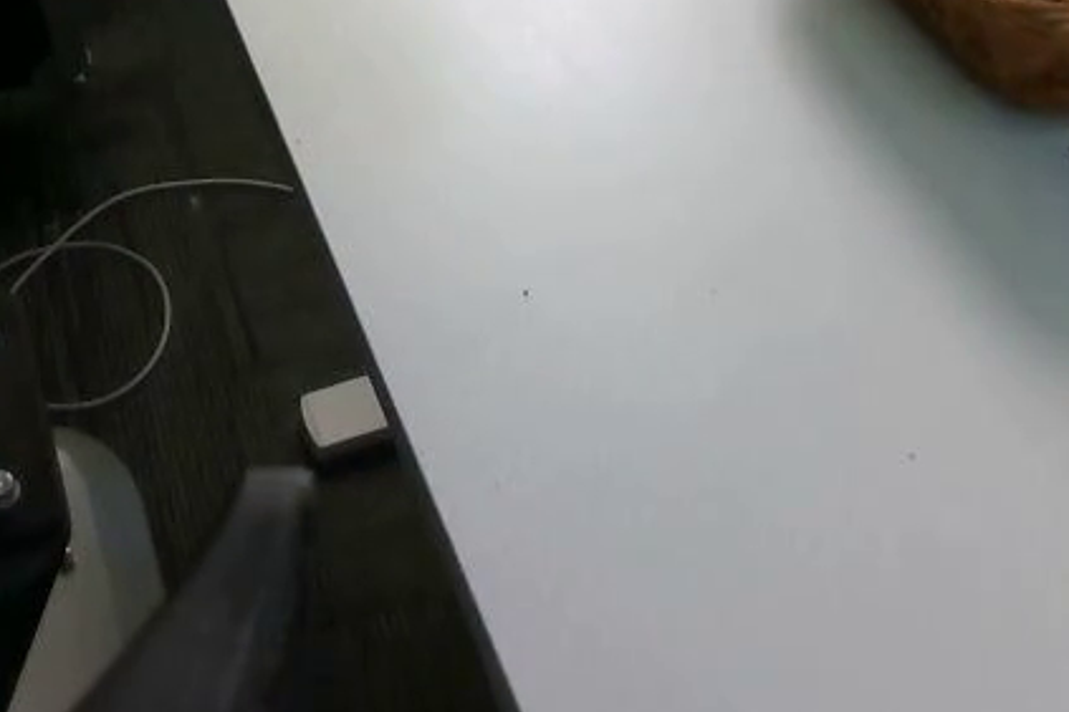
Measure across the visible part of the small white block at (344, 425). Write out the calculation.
Real size: about 7.3 cm
Edge pixels: (332, 383), (356, 466)
Apparent size = sqrt((356 - 332)^2 + (466 - 383)^2) = 86 px
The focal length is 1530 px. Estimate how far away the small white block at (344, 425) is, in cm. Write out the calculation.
Distance from the camera = focal length * real size / apparent size = 1530 * 7.3 / 86 = 129.9 cm
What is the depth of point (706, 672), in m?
0.407
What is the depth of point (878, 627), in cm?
41.4
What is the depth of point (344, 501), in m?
1.304
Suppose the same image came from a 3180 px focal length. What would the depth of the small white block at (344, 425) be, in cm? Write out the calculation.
Distance from the camera = focal length * real size / apparent size = 3180 * 7.3 / 86 = 269.9 cm
